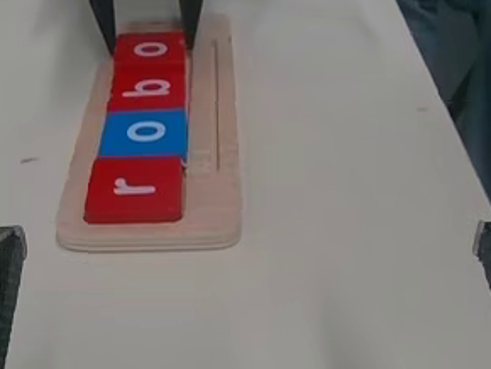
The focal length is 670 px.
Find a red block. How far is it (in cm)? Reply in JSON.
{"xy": [134, 190], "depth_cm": 23.1}
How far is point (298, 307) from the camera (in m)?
0.196
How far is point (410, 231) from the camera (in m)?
0.220
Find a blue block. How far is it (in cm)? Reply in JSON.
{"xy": [156, 132], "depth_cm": 25.8}
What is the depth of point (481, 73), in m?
0.913
